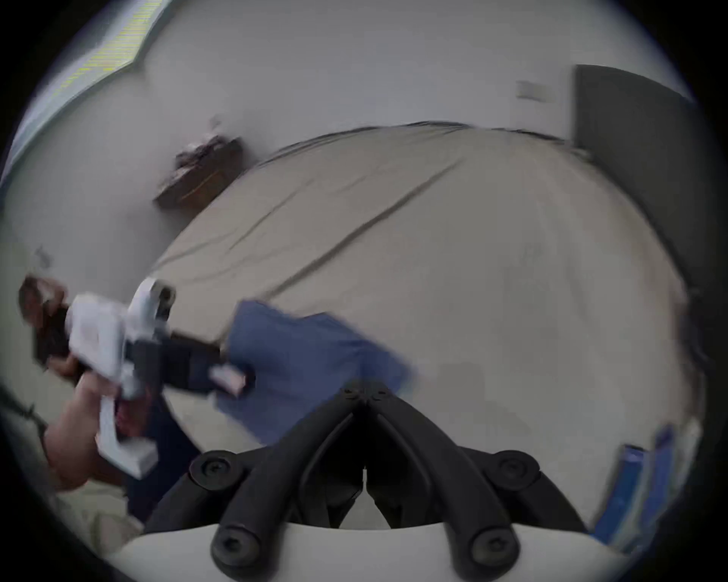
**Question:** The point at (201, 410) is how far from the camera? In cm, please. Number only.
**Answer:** 25.1

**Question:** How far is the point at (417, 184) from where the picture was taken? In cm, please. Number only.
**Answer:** 48.8

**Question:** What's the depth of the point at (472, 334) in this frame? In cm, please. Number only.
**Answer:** 24.7

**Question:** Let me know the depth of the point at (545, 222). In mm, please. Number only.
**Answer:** 332

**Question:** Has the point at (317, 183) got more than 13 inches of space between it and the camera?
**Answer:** Yes

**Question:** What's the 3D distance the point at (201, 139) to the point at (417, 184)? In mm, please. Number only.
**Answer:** 1827

